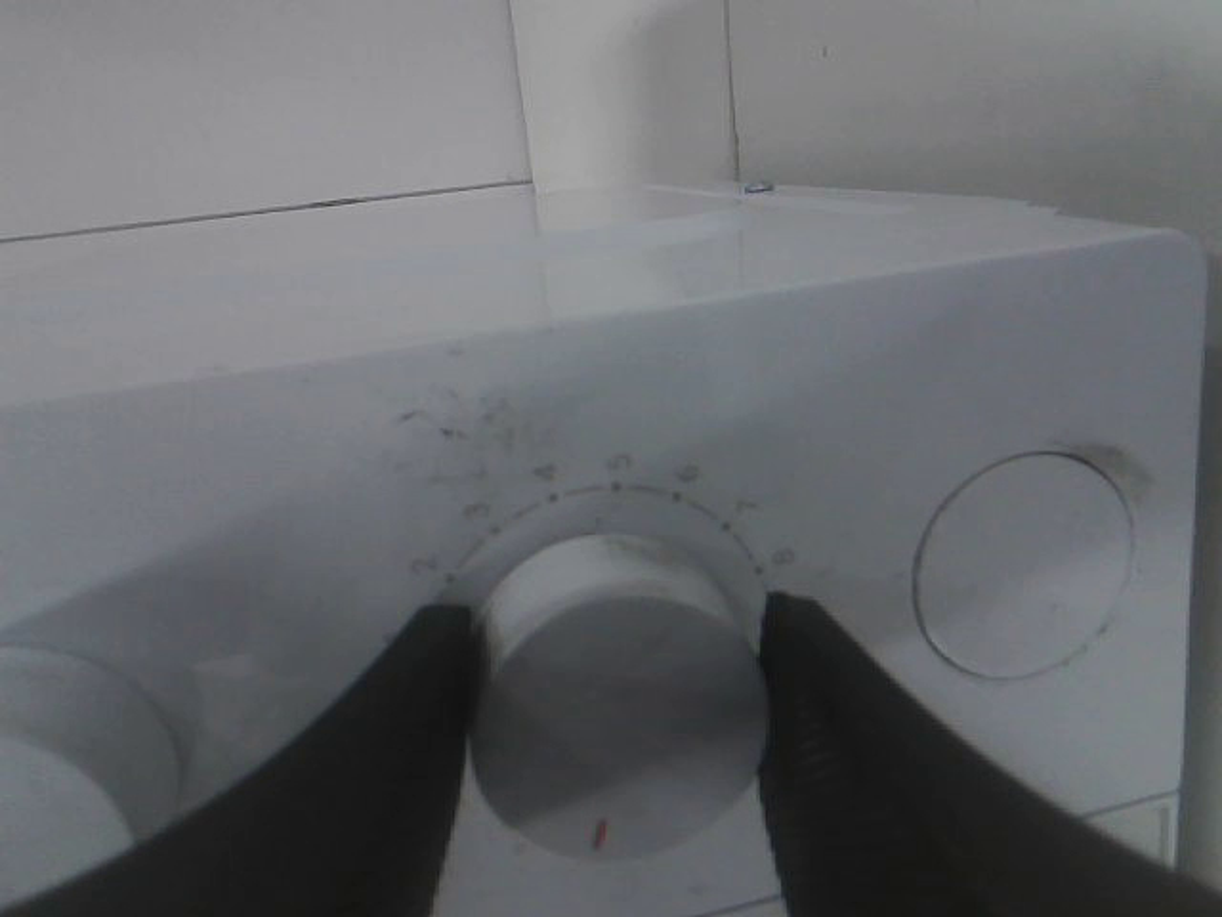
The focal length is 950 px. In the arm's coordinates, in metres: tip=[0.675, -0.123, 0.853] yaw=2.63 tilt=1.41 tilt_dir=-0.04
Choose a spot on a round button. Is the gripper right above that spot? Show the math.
Round button: pixel (1022, 562)
Going straight down, the gripper lands at: (612, 670)
Error right in the picture ≈ -0.009 m (measured in the arm's xy plane; from this camera angle, the point appears right of the landing spot)
Error up in the picture ≈ -0.005 m (measured in the arm's xy plane; from this camera angle, the point appears above the landing spot)
Picture right, in the arm's axes = (cos(yaw), sin(yaw)) = (cos(2.63), sin(2.63)) = (-0.872, 0.490)
Picture up, in the arm's axes = (-sin(yaw), cos(yaw)) = (-0.490, -0.872)
Move = error right * picture right + error up * picture up = -0.009 * (-0.872, 0.490) + (-0.005) * (-0.490, -0.872) = (0.010, 0.000) m
Target = tip + move = (0.675, -0.123) + (0.010, 0.000) = (0.685, -0.123) m
Length of the move = sqrt(0.010^2 + 0.000^2) = 0.010 m
Lined up (within 0.02 m)? 0.010 < 0.02, so yes
